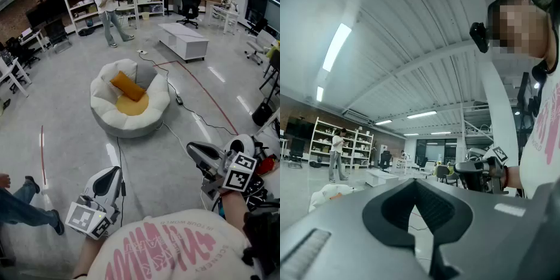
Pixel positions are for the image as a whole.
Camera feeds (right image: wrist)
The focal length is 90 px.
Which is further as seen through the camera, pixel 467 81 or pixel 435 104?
pixel 435 104

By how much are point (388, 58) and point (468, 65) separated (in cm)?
162.7

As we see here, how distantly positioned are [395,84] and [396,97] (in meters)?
0.62

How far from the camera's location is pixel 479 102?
4.350 ft

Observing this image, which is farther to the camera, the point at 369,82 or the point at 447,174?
the point at 447,174

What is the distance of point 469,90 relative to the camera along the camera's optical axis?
2.13 meters

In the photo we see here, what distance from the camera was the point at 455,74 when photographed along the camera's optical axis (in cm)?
171.5

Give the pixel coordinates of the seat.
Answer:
(331, 194)

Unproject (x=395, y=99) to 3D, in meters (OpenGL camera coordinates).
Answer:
(-0.817, 1.382, -2.842)

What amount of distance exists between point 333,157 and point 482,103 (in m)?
3.70

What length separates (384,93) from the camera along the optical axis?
99.13 inches

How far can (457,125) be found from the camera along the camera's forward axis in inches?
180.12

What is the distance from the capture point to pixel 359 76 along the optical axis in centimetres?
173.5

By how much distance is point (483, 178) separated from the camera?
23.4 centimetres

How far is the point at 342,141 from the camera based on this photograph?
2.04 metres

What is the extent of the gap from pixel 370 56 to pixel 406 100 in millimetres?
1763

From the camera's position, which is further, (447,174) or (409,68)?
(447,174)

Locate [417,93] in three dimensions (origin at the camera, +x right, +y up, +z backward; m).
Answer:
(-0.051, 1.383, -2.537)
